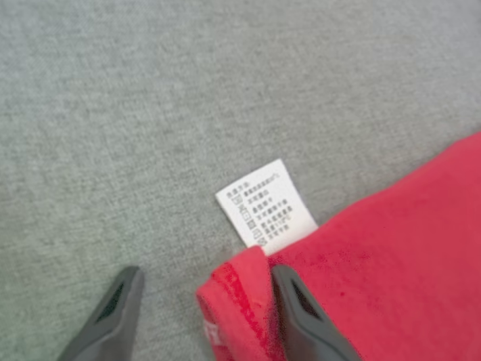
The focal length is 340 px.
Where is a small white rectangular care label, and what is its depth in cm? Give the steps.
Location: (266, 206)
Edge pixels: (246, 174), (285, 246)
Apparent size = √((285 - 246)² + (246 - 174)²) = 82 px
True size ≈ 2.7 cm
Depth = focal length × true size / apparent size = 340 × 2.7 / 82 = 11.2 cm
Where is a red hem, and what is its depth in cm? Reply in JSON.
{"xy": [233, 309], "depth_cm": 8.6}
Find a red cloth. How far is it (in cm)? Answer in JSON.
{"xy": [444, 296], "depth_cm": 11.7}
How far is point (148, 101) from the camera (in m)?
0.11
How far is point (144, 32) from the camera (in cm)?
11.4
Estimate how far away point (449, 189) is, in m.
0.13
